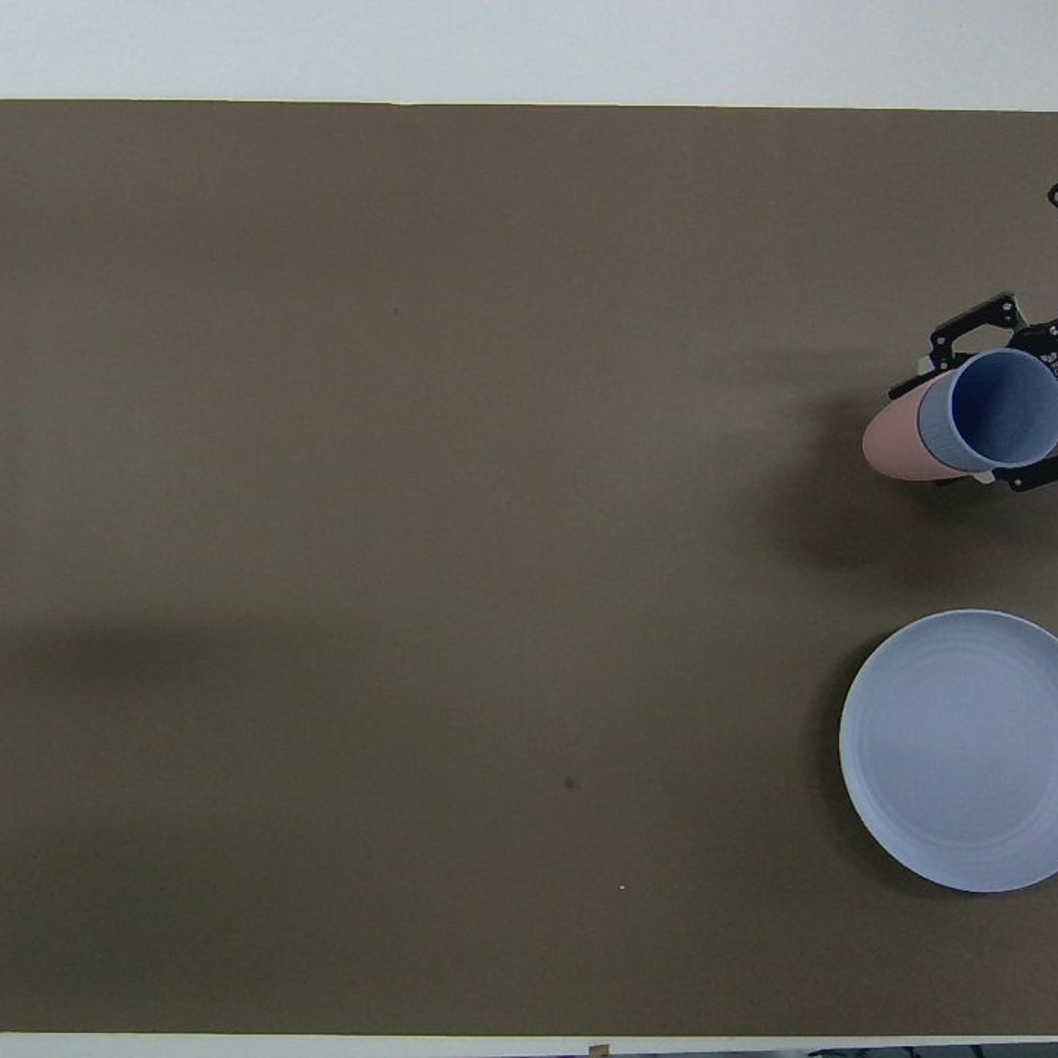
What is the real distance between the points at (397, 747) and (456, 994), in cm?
20.2
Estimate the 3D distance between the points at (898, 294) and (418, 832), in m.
0.62
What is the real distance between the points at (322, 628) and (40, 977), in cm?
36.2
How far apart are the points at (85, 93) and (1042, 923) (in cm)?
107.3
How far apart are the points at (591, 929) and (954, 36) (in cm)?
85.2
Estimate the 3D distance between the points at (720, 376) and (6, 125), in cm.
66.7
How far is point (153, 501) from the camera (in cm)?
86.0
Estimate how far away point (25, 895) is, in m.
0.82
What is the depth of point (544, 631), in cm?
84.8
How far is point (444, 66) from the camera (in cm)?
90.9
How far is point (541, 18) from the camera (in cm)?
91.6
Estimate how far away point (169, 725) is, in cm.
84.1
